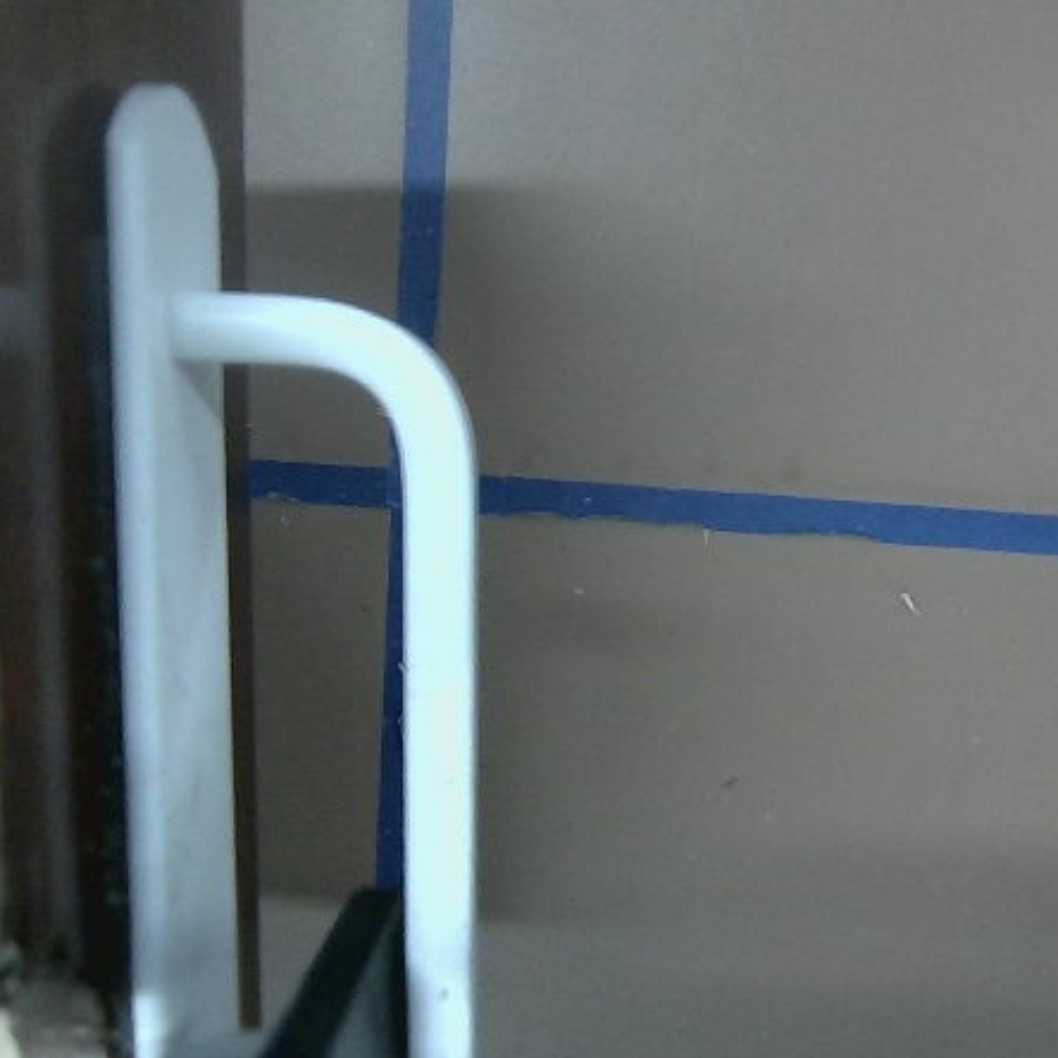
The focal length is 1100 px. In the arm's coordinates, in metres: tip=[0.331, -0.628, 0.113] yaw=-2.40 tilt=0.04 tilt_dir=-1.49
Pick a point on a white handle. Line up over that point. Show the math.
White handle: pixel (437, 639)
Spot straight below the gripper: (706, 709)
Gap right in the picture ≈ -0.039 m
Gap up in the picture ≈ 0.045 m
Picture right, in the arm's axes = (cos(yaw), sin(yaw)) = (cos(-2.40), sin(-2.40)) = (-0.737, -0.675)
Picture up, in the arm's axes = (-sin(yaw), cos(yaw)) = (0.675, -0.737)
Move = gap right × picture right + gap up × picture up = -0.039 × (-0.737, -0.675) + 0.045 × (0.675, -0.737) = (0.059, -0.007) m
Target = tip + move = (0.331, -0.628) + (0.059, -0.007) = (0.390, -0.635) m
Length of the move = √(0.059² + (-0.007)²) = 0.059 m
Lined up already (within 0.02 m)? 0.059 ≥ 0.02, so no
